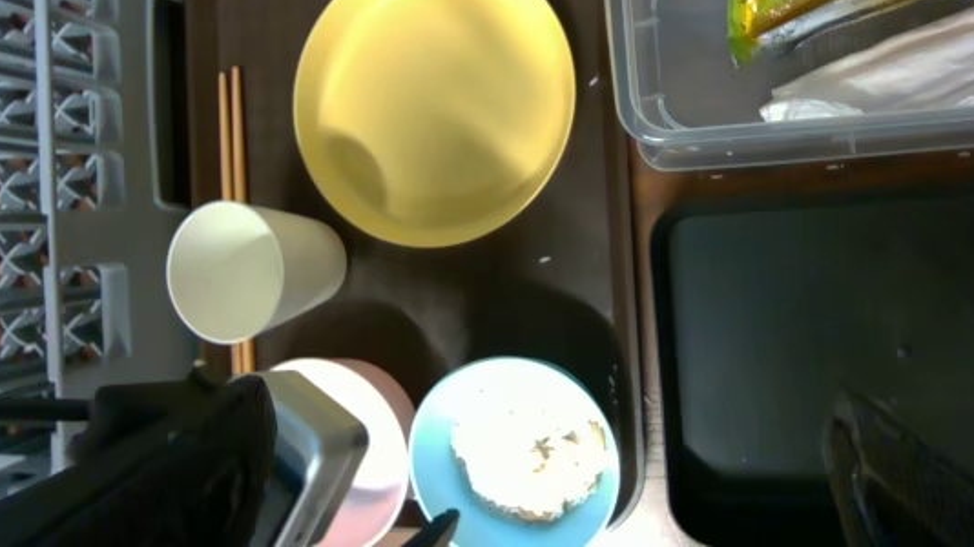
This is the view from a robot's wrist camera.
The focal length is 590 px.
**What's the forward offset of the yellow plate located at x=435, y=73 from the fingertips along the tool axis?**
31.4 centimeters

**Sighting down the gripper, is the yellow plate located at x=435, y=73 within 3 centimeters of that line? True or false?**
false

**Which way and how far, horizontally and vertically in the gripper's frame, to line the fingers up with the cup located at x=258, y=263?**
left by 15.7 centimeters and down by 8.7 centimeters

